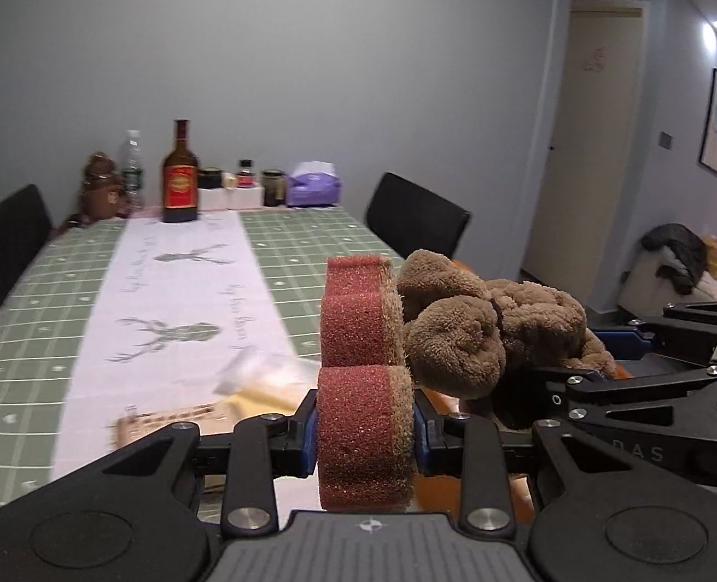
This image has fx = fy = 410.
Q1. How much distance separates the camera from the surface at (231, 391)? Use m.
A1. 0.436 metres.

Q2. How much distance separates the camera from the surface at (613, 43)? Use m.
A2. 1.906 metres.

Q3. How much distance separates the camera from the surface at (255, 55)? Use m.
A3. 0.970 metres.

Q4. How much distance separates the camera from the surface at (608, 448)? Use m.
A4. 0.073 metres.

